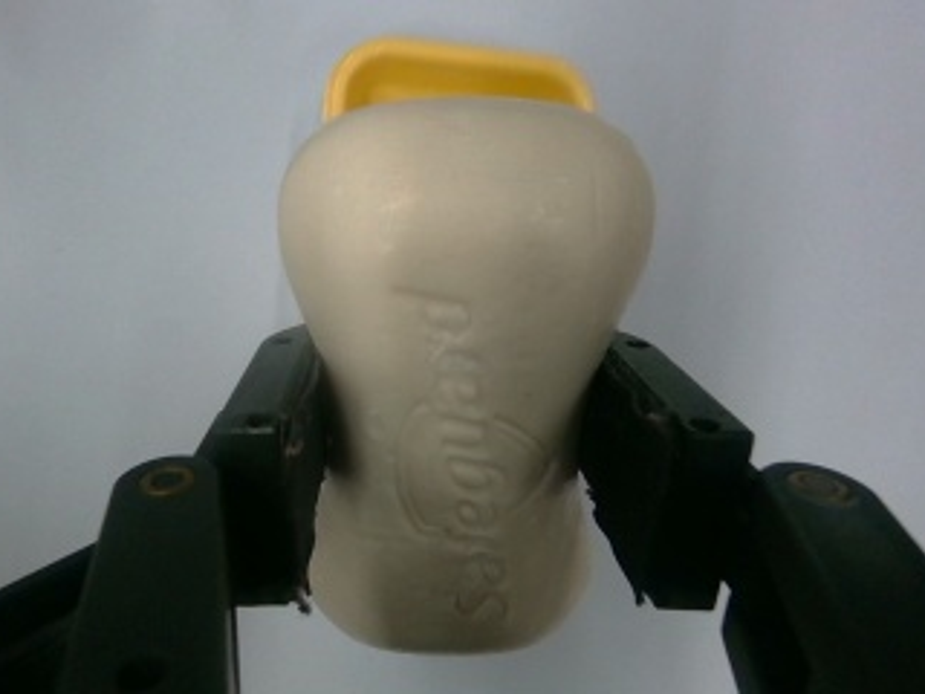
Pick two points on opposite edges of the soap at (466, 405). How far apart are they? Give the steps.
Physical size ≈ 7.4 cm
Edge pixels: (466, 99), (466, 652)
Size in the image = 652 - 99 = 553 px
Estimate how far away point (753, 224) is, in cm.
25.9
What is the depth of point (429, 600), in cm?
8.8
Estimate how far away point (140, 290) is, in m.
0.245
